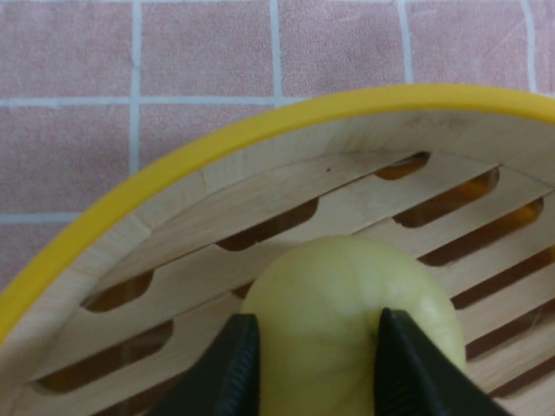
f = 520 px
The spot at pixel x=76, y=110 is how far from the camera? Round it.
18 cm
The spot at pixel x=443, y=390 is how far from the camera? Round it.
8 cm
The spot at pixel x=546, y=84 is how far from the camera? Round it.
20 cm
The spot at pixel x=392, y=53 is how far from the camera? Round it.
20 cm
The spot at pixel x=275, y=32 is how far from the camera? Round it.
20 cm
